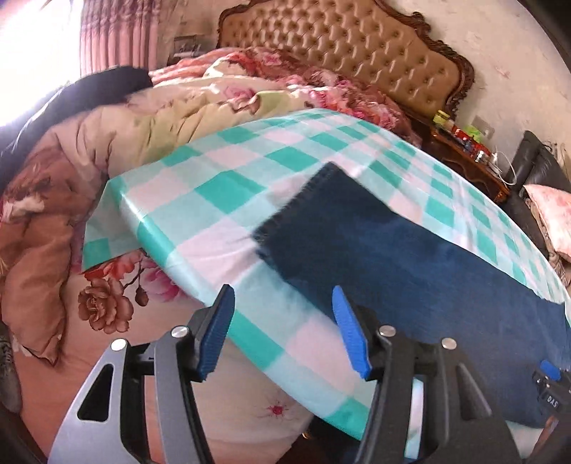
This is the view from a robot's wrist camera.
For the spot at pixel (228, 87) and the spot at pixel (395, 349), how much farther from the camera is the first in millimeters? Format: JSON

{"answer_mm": 456}

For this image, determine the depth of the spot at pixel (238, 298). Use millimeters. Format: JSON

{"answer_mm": 153}

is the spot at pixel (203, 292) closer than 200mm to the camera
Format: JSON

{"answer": true}

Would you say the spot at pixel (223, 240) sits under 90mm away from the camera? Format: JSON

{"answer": false}

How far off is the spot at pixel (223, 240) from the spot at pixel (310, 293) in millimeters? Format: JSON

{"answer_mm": 85}

